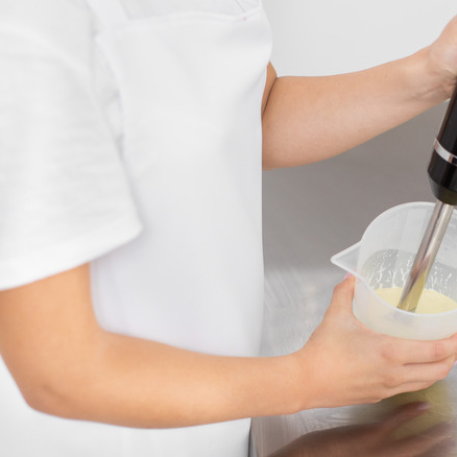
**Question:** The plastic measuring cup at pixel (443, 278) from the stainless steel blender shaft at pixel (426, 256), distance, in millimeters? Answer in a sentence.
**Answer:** As the crow flies, the plastic measuring cup at pixel (443, 278) to the stainless steel blender shaft at pixel (426, 256) is 122 mm.

